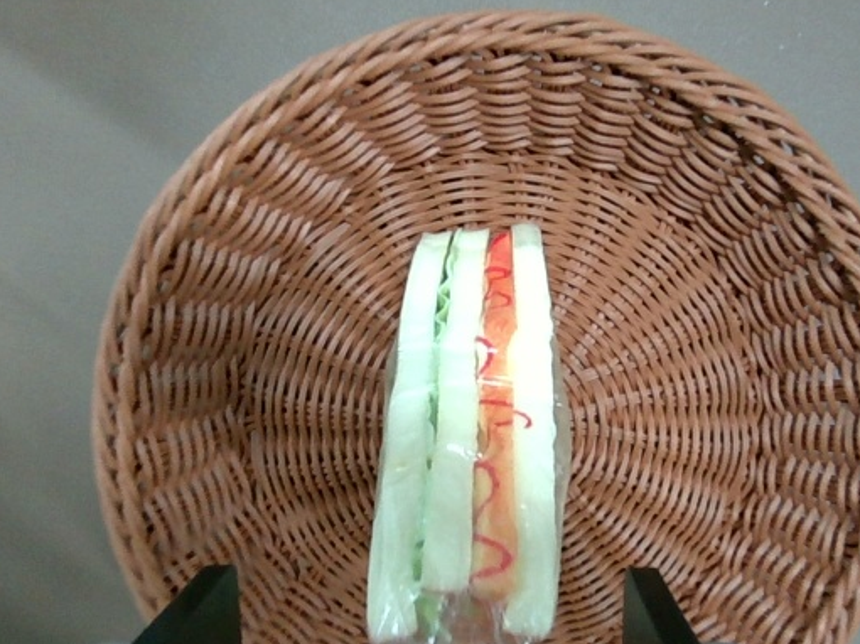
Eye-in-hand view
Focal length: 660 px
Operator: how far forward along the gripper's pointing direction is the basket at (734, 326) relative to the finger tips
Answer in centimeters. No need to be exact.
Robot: 11 centimetres.
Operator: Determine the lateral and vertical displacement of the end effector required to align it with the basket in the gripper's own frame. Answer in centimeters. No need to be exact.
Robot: Right by 12 centimetres; up by 5 centimetres.
